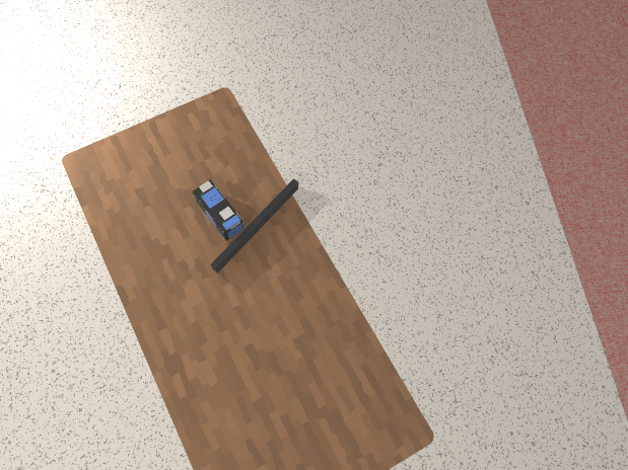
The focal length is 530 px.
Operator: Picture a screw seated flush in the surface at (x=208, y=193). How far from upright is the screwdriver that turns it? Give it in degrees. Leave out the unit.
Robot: 0
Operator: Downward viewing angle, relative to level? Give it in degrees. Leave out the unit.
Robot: 69
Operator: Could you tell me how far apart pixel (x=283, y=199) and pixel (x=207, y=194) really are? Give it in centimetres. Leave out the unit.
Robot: 11
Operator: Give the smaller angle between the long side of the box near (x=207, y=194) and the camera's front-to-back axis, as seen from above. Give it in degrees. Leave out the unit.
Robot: 43
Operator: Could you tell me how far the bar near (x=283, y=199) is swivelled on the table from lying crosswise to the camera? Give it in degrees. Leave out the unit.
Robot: 50
